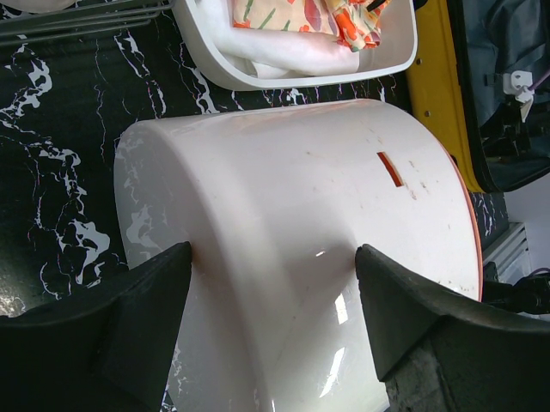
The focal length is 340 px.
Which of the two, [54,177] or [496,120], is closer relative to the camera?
[54,177]

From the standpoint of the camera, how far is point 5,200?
0.902ft

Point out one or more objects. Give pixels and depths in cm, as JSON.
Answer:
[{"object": "tray", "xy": [255, 81], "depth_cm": 32.5}]

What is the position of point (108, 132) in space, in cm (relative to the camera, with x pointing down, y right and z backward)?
(-7.4, -16.2, -32.1)

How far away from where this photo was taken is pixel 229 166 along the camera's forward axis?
5.68 inches

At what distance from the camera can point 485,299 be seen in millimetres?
675

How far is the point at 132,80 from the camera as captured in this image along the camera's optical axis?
0.335m

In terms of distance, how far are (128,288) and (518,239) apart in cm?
102.2

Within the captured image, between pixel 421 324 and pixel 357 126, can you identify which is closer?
pixel 421 324

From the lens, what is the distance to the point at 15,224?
0.278 metres

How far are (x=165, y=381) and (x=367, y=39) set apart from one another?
440 millimetres

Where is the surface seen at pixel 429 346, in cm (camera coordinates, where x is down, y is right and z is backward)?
(3.2, 3.6, -7.8)

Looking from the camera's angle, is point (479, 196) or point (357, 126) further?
point (479, 196)

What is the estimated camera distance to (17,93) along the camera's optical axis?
0.926ft

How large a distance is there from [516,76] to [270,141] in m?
0.559

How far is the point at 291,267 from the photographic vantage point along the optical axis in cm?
13.6

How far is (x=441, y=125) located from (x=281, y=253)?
52.0 centimetres

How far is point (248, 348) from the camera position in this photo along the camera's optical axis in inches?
4.98
